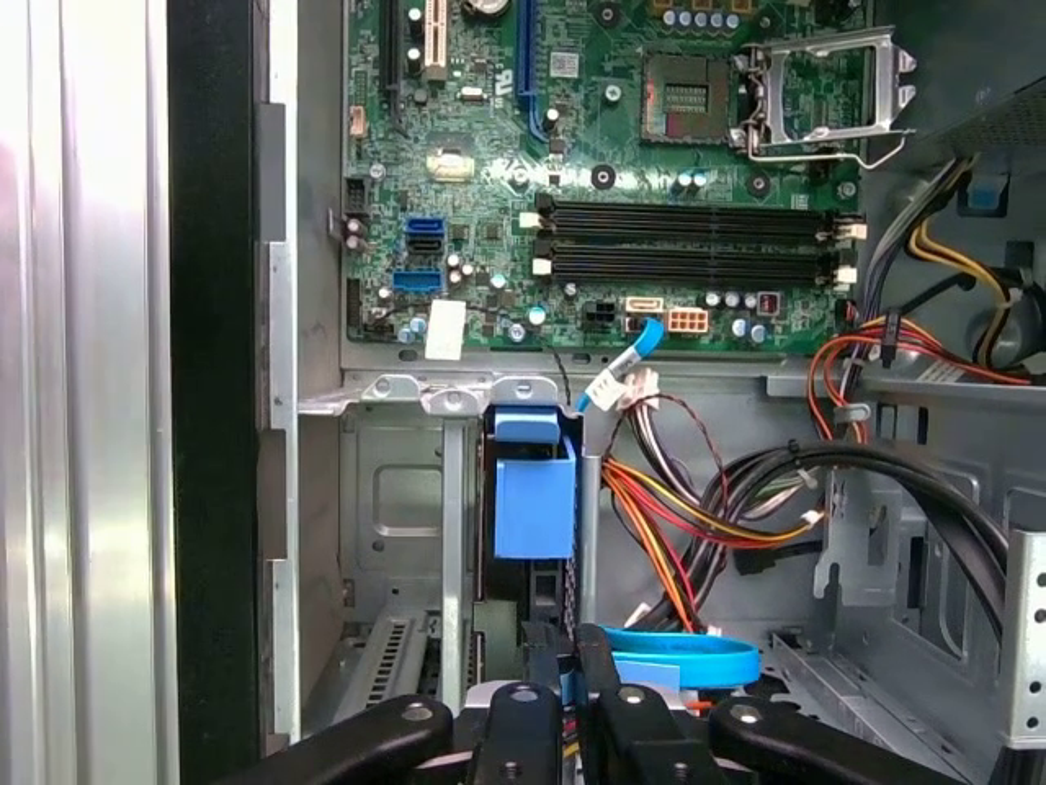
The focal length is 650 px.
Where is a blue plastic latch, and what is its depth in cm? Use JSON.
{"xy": [517, 424], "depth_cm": 16.2}
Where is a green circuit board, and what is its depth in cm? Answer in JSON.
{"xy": [448, 151], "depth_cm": 29.8}
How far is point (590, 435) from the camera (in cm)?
31.9
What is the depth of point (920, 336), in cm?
27.6
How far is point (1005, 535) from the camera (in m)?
0.212
